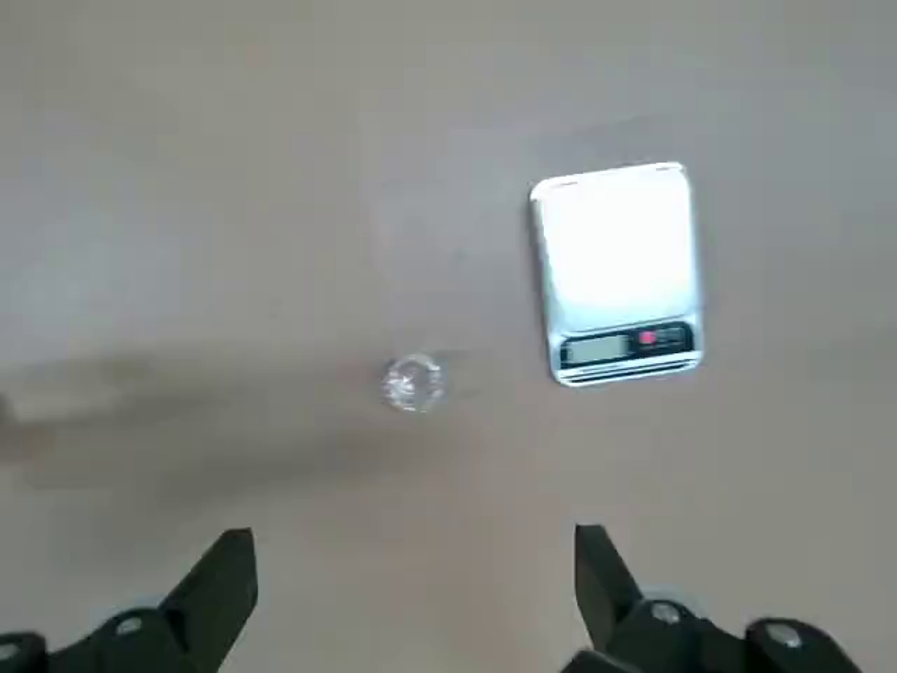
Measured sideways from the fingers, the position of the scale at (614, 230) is 16.2 centimetres right.
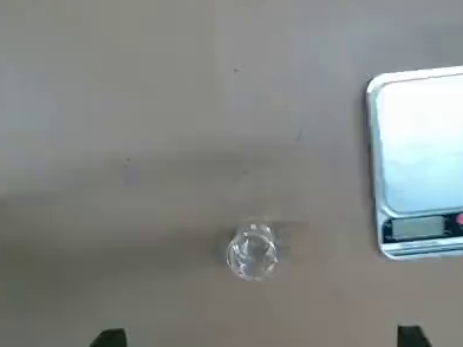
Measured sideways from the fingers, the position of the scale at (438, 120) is 16.0 centimetres right.
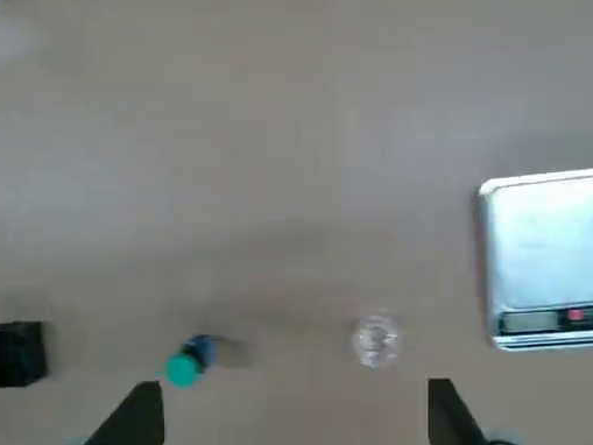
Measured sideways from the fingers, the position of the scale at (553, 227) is 26.3 centimetres right.
